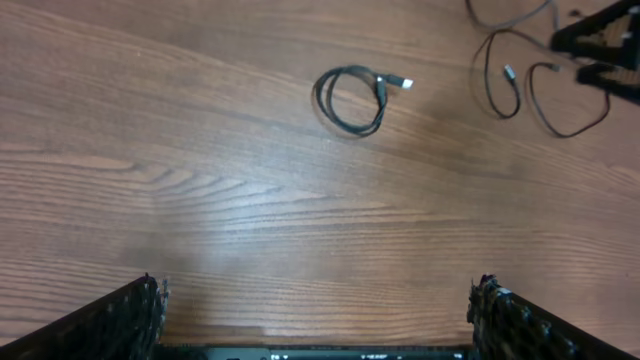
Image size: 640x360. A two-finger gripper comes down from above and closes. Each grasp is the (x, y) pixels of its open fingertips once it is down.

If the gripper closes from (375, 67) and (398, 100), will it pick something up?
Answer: Yes

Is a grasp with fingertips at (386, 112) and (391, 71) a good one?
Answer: Yes

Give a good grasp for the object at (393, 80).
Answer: [[383, 71], [391, 106]]

